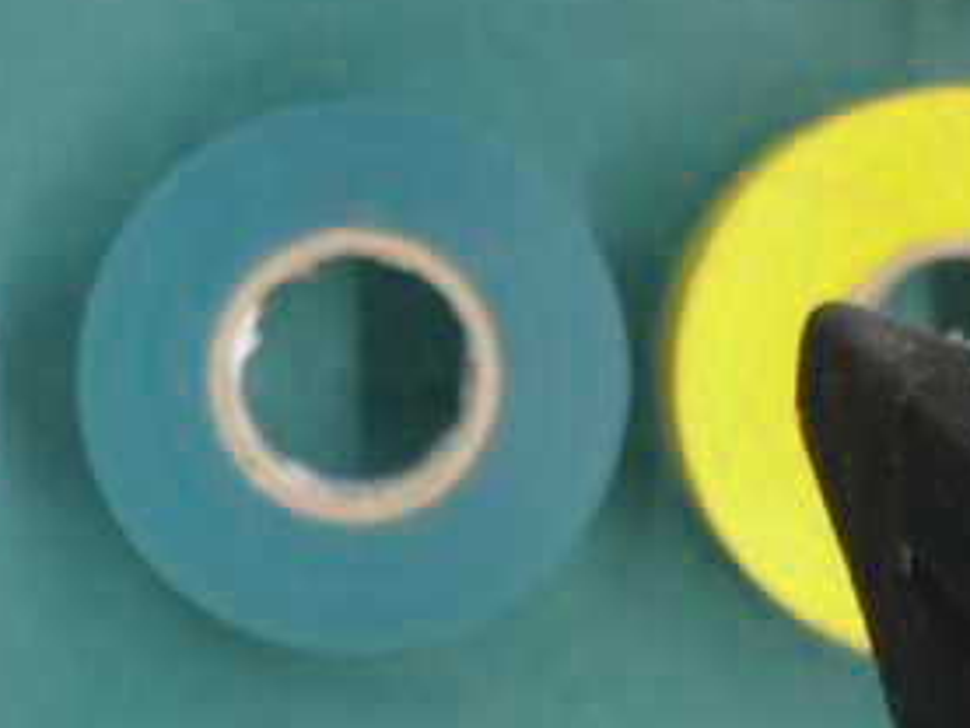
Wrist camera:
2 inches wide hole, the teal tape roll located at (313, 561) pass or not
(Y/N)

N.

From the camera, how far is the teal tape roll located at (313, 561) in inches?

11.7 inches.

